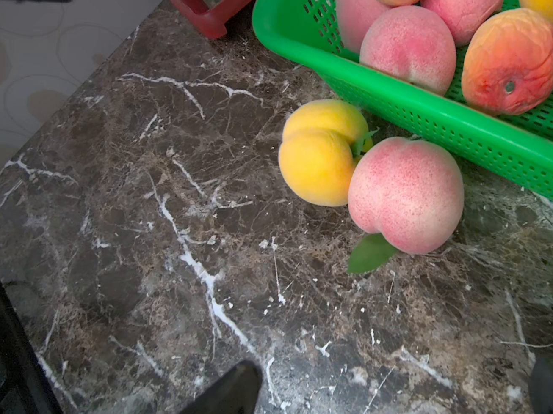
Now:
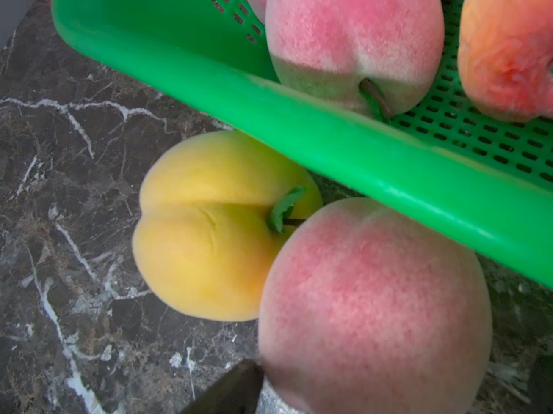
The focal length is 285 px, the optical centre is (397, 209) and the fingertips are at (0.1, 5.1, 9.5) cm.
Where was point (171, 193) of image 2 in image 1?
[310, 123]
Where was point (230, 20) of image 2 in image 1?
[326, 41]
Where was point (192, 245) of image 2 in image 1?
[321, 148]
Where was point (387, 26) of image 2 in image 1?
[428, 57]
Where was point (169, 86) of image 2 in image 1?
[323, 66]
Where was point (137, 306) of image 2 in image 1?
[236, 212]
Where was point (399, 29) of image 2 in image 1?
[433, 59]
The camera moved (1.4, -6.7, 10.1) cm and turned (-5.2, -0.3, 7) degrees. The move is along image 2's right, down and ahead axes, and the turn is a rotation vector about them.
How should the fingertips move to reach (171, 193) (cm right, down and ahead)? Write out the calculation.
In image 1: (310, 123)
Lens distortion: small
Without the rotation = (310, 123) rotated by (5.2, 0.3, -7) degrees = (297, 106)
Shift in x = 297 - 171 = 126 px
Pixels from centre = 297 - 397 = -100 px
Depth = (focal length · move right - pixels from centre · move ahead) / shift = (285 · 1.4 - (-100) · 10.1) / 126 = (399 - (-1010)) / 126 = 1409 / 126 = 11.2 cm
Right of the camera = (x - centre x) · depth / focal length = (171 - 397) · 11.2 / 285 = -8.9 cm
Down from the camera = (y - centre y) · depth / focal length = (193 - 209) · 11.2 / 285 = -0.6 cm
Offset = (right, down, depth) - fingertips = (-8.9, -0.6, 11.2) - (0.1, 5.1, 9.5) = (-9.0, -5.7, 1.7) cm
Would closing now pinch that exact spot? no
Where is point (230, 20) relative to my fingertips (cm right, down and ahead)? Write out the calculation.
In image 1: (326, 41)
Lens distortion: small
Without the rotation = (326, 41) rotated by (5.2, 0.3, -7) degrees = (301, 15)
Shift in x = 301 - 230 = 71 px
Pixels from centre = 301 - 397 = -96 px
Depth = (focal length · move right - pixels from centre · move ahead) / shift = (285 · 1.4 - (-96) · 10.1) / 71 = (399 - (-969.6)) / 71 = 1368.6 / 71 = 19.3 cm
Right of the camera ≈ -11.3 cm
Down from the camera ≈ -12.0 cm
Offset = (right, down, depth) - fingertips = (-11.3, -12.0, 19.3) - (0.1, 5.1, 9.5) = (-11.4, -17.1, 9.8) cm
Would closing now pinch that exact spot? no
